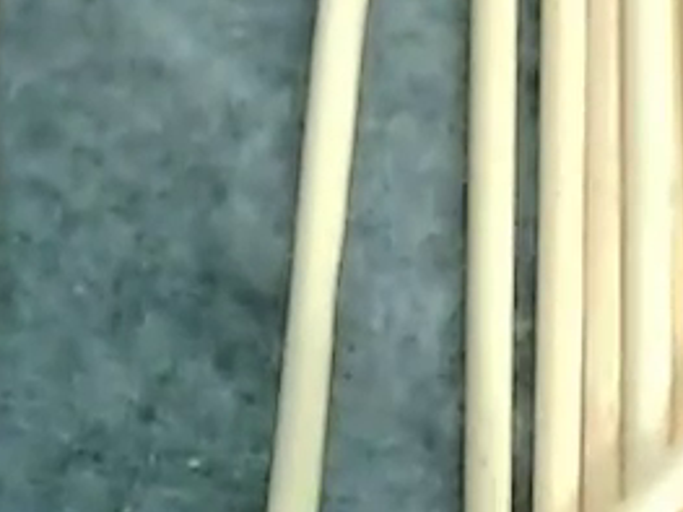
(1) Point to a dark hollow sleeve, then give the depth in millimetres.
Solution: not found
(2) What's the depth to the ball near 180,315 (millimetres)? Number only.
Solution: not in frame
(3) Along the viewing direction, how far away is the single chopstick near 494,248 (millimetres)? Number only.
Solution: 156
